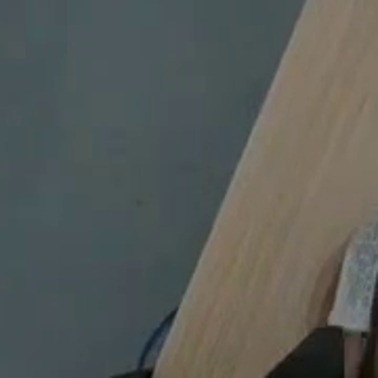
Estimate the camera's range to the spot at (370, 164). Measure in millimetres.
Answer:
221mm
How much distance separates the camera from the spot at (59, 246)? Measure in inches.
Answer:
48.4in
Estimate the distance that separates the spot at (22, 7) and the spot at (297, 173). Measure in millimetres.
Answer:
1214mm
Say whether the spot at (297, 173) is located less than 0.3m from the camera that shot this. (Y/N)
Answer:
Y
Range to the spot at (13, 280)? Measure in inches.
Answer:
48.7in
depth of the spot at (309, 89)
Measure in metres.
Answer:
0.232m
